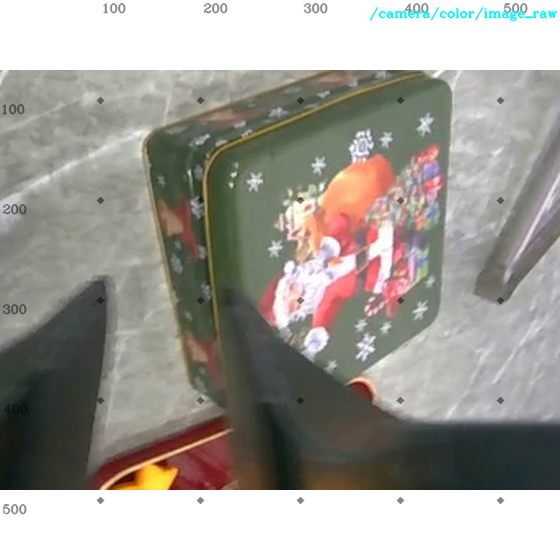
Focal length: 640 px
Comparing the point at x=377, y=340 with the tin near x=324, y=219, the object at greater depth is the point at x=377, y=340.
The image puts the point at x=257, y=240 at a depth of 307 millimetres.
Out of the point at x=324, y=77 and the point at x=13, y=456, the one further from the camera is the point at x=324, y=77.
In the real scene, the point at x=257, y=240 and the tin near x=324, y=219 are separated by 46 millimetres, point to point.
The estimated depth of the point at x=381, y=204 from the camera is 364 millimetres.
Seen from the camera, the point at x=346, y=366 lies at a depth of 397 millimetres.
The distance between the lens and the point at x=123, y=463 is 372 millimetres.
